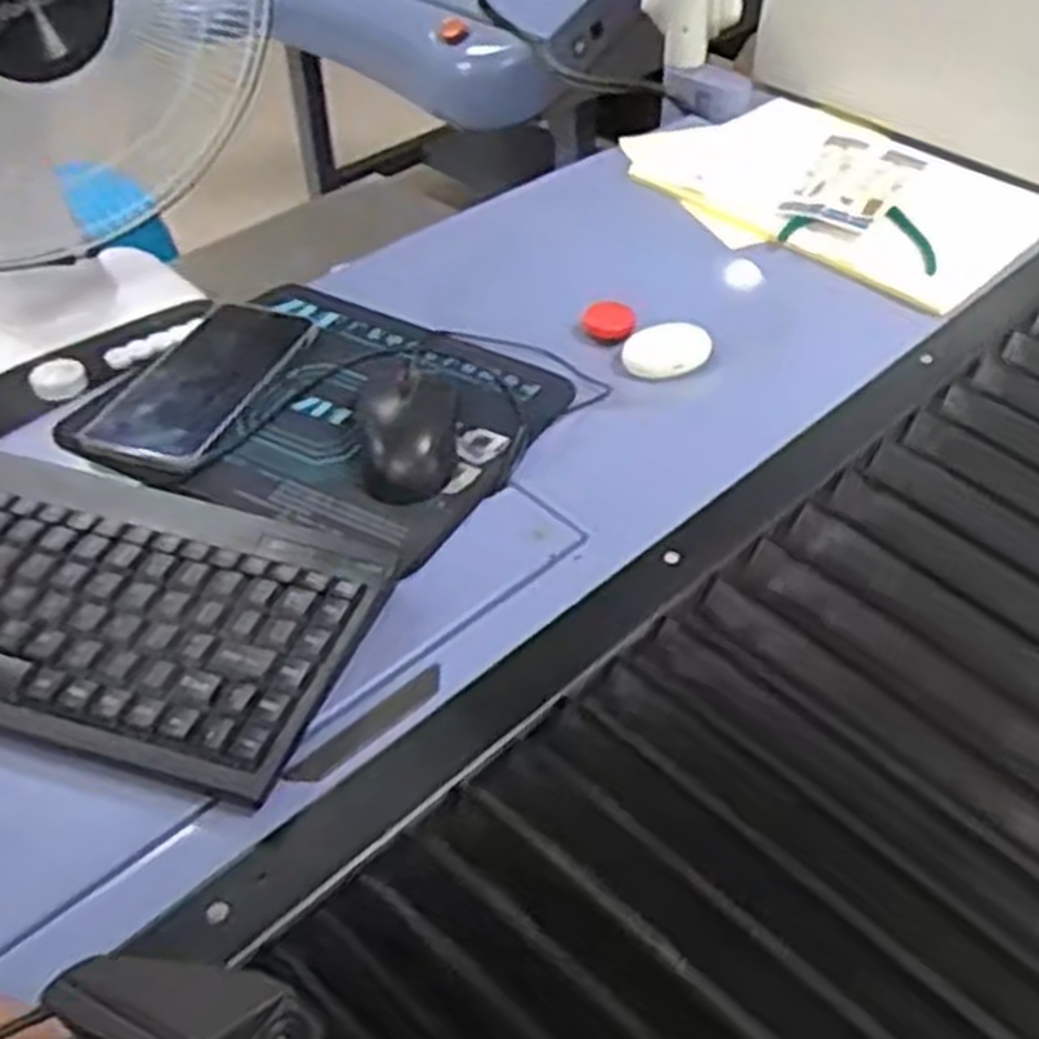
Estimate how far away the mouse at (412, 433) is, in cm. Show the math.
Opposite edges: (406, 362), (406, 505)
Physical span across the line of sight ≈ 8.6 cm
Span in pixels = 505 − 362 = 143 px
Focal length ≈ 1100 px
Distance = focal length × physical span / span in pixels = 1100 × 8.6 / 143 = 66.2 cm
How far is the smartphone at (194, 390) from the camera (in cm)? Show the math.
Opposite edges: (120, 463), (287, 314)
Physical span across the line of sight ≈ 14.2 cm
Span in pixels = √((287 − 120)² + (463 − 314)²) = 224 px
Distance = focal length × physical span / span in pixels = 1100 × 14.2 / 224 = 69.7 cm
